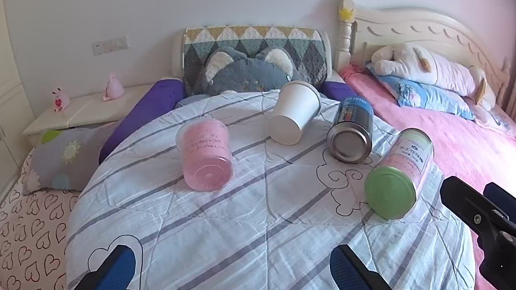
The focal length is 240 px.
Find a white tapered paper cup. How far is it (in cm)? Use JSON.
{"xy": [294, 113], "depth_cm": 30.9}
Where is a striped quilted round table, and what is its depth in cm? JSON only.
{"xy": [236, 271], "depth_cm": 19.6}
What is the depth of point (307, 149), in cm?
32.4
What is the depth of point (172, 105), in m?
0.85
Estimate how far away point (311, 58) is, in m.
0.92
